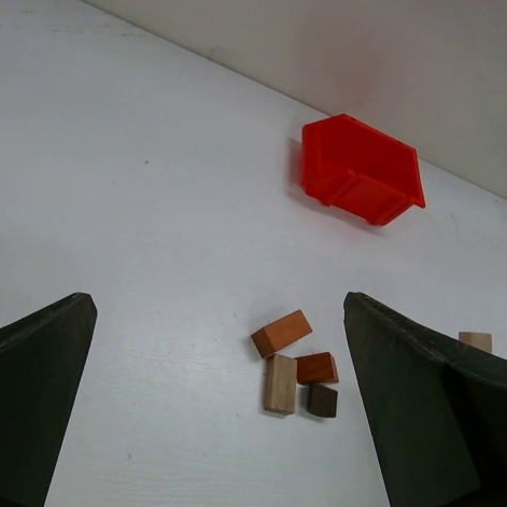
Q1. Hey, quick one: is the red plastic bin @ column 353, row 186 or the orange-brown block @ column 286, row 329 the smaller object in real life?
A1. The orange-brown block.

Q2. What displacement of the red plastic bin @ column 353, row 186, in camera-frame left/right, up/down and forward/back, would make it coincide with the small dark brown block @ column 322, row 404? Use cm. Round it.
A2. Left by 7 cm, down by 26 cm, back by 13 cm.

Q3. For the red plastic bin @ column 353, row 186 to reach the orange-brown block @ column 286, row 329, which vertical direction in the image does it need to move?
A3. Down.

